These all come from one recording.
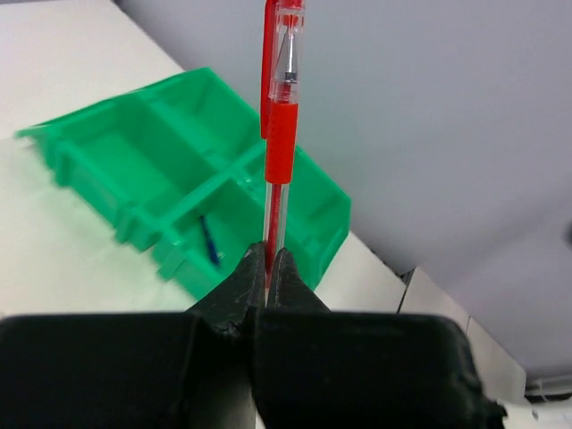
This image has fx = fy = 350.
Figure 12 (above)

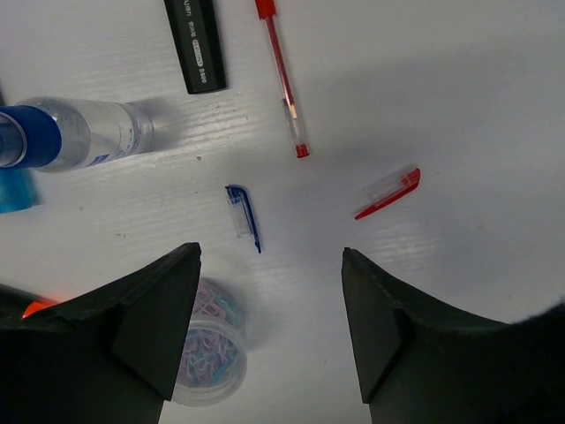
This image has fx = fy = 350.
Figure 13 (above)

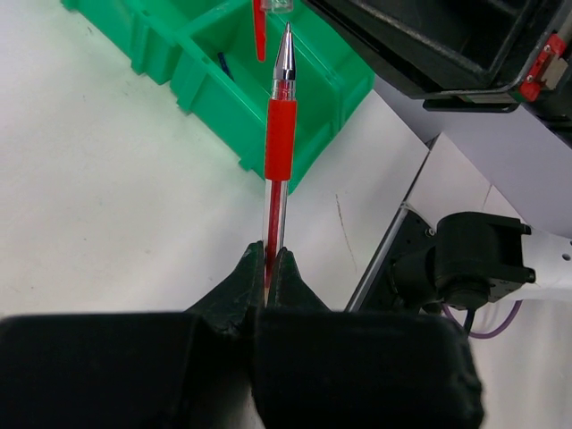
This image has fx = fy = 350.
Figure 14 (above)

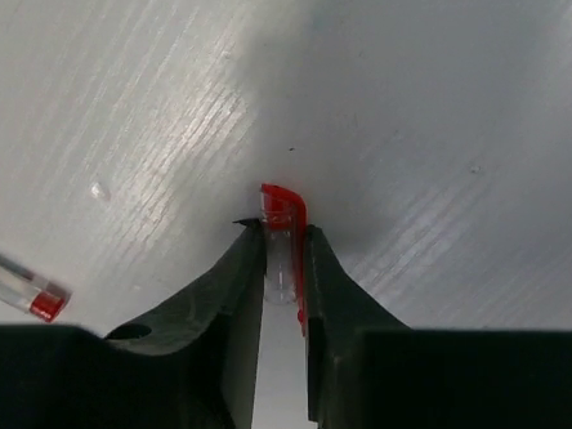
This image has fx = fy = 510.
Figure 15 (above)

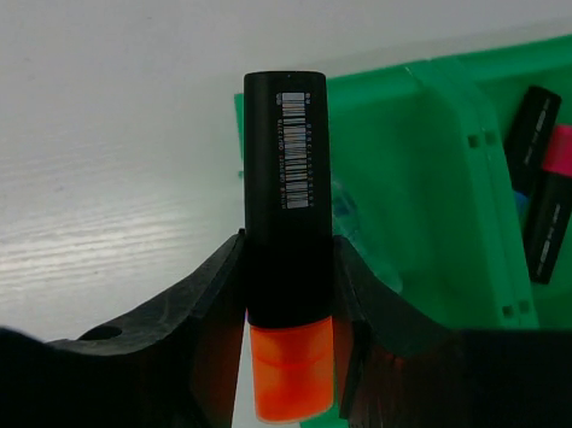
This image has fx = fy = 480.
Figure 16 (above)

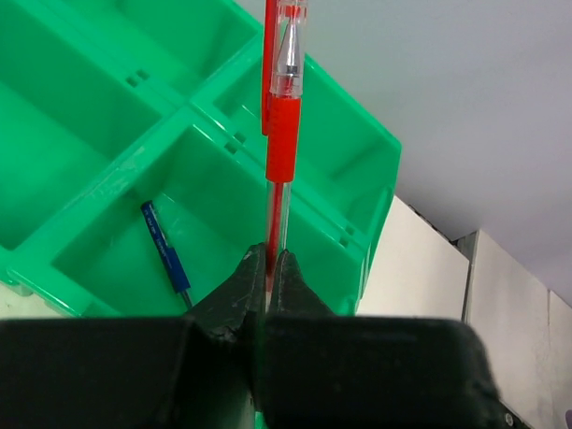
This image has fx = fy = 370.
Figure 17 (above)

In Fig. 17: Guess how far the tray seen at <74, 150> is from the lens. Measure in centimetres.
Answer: 24.4 centimeters
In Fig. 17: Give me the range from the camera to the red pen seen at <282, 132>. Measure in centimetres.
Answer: 12.4 centimeters
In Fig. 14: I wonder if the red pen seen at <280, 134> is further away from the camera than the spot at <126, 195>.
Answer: no
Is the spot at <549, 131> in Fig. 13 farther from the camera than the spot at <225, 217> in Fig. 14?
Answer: no
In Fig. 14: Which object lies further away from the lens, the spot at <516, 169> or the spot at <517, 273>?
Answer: the spot at <516, 169>
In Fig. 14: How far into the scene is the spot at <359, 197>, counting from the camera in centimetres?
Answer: 46.0 centimeters
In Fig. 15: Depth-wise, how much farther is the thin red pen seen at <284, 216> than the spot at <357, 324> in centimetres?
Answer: 6.4 centimeters
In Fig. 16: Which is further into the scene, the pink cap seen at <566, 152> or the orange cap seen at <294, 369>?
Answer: the pink cap
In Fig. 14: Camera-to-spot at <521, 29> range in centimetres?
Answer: 11.3 centimeters
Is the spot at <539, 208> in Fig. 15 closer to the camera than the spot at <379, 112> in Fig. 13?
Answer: yes
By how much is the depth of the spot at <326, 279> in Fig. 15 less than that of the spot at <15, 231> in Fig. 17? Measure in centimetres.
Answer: 10.4 centimeters
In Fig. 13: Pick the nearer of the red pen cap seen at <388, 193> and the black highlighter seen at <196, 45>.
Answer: the black highlighter
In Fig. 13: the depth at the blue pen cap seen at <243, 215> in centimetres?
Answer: 23.4 centimeters
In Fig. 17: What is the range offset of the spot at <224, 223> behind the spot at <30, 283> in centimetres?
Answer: 12.2 centimeters
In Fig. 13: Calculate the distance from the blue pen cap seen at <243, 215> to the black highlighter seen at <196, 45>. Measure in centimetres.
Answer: 10.6 centimeters
